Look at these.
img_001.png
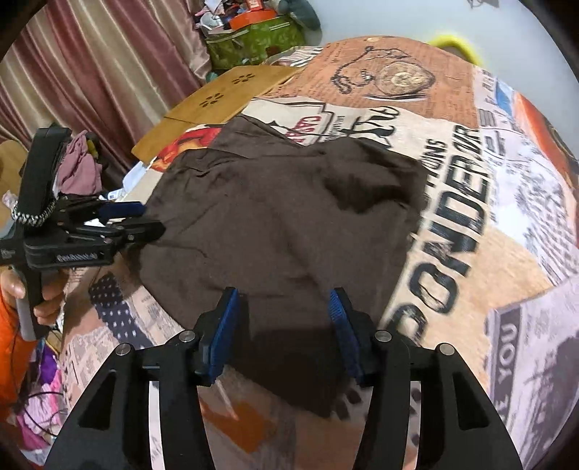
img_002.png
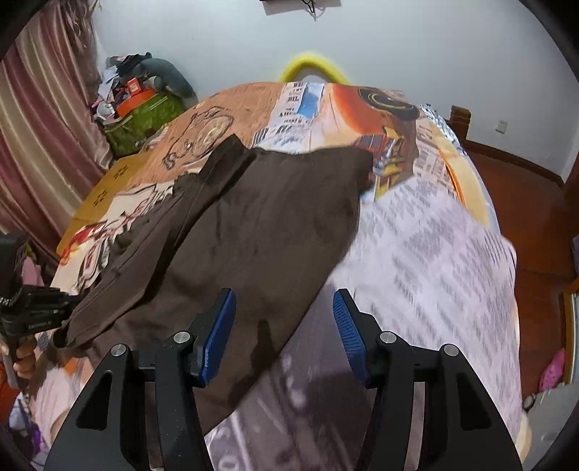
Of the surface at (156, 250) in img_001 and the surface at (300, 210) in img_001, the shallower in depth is the surface at (300, 210) in img_001.
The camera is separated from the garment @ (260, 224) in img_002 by 0.197 m.
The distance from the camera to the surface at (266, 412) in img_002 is 0.127 m.
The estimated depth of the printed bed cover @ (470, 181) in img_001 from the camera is 0.128 m.
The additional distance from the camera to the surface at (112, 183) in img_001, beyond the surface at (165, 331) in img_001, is 1.100 m.
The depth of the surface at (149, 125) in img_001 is 1.133 m.
